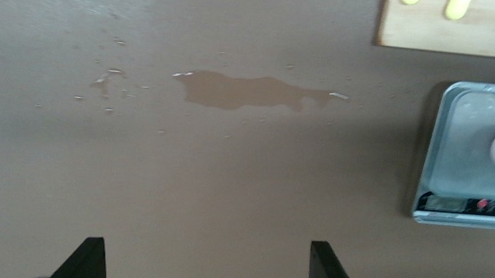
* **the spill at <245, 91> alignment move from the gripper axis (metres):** right 0.030; up 0.084
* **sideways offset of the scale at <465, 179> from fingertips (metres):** right 0.321
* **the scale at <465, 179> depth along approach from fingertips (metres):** 0.291
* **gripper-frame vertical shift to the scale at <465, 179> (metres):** down 0.031
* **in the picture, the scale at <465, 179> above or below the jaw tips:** above
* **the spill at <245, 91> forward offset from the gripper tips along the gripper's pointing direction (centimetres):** 30.6
